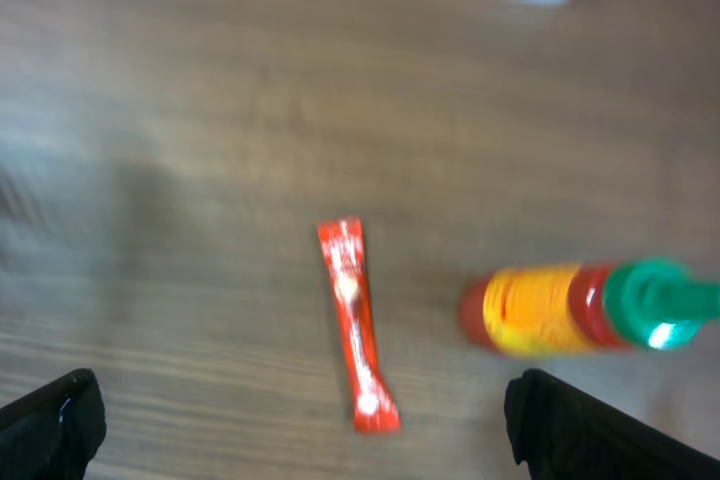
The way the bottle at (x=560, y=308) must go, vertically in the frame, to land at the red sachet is up.
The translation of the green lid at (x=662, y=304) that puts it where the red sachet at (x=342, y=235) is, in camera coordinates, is 13 cm to the left, 3 cm up and 14 cm forward.
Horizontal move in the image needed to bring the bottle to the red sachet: left.
